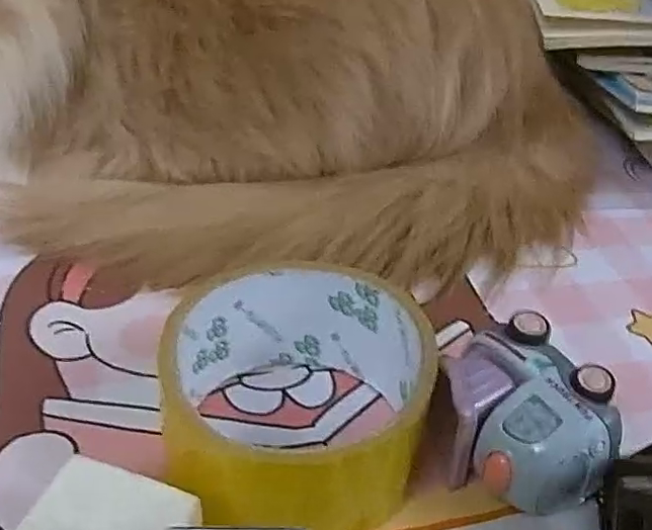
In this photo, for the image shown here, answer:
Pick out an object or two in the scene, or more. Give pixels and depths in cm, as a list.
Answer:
- yellow tape roll (301,391): 26.0 cm
- fluffy orange cat (210,68): 31.7 cm

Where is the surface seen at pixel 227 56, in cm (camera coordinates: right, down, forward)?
(-4.0, -9.1, 31.5)

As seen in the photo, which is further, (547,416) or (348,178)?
(348,178)

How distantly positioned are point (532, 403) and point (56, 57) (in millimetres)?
249

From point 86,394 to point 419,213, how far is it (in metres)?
0.16

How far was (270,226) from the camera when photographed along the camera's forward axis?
0.31 metres

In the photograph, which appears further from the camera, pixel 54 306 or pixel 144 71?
pixel 144 71

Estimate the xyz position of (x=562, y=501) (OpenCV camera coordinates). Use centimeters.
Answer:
(7.3, 6.8, 21.3)

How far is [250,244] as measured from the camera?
0.31 m

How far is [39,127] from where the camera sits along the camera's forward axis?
1.073 ft

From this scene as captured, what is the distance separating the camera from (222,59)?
1.037 feet

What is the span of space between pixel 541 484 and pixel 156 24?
247mm

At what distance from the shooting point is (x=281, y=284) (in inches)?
9.88

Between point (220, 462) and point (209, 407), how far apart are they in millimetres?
66

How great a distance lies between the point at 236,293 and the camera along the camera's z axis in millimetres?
245

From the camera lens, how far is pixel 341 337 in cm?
26.1

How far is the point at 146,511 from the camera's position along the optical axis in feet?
0.58

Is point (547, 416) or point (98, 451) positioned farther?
point (98, 451)
